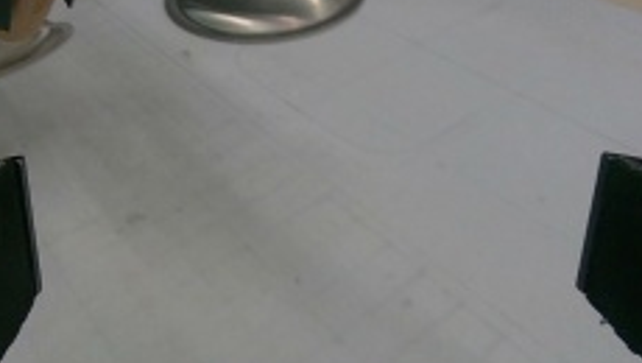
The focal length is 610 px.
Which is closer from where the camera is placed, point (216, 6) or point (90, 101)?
point (90, 101)

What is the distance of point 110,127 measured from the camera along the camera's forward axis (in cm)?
32.9

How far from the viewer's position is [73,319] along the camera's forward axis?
0.779 feet

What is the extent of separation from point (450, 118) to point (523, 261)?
0.317 feet

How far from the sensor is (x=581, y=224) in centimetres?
27.9

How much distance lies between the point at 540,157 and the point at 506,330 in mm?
104

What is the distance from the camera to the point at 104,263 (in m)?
0.26

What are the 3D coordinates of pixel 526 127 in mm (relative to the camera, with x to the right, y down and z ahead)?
(104, -29, 328)

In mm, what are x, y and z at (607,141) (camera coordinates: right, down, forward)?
(140, -21, 319)

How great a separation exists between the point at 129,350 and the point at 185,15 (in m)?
0.26

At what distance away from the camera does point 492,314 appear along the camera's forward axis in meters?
0.24

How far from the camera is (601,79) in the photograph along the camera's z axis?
35.8cm

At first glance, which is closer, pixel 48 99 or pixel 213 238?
pixel 213 238

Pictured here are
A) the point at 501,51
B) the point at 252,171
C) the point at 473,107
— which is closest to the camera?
the point at 252,171

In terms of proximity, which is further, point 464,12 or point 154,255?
point 464,12

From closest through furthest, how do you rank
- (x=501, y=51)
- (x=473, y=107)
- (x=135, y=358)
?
(x=135, y=358), (x=473, y=107), (x=501, y=51)

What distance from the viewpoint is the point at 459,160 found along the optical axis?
30.9 centimetres

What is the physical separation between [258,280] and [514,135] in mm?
156

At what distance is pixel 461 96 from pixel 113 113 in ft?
0.65

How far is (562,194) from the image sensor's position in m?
0.29

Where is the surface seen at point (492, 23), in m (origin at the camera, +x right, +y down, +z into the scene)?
(0.110, -0.103, 0.406)

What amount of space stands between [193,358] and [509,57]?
0.853ft

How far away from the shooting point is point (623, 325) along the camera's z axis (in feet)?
0.31
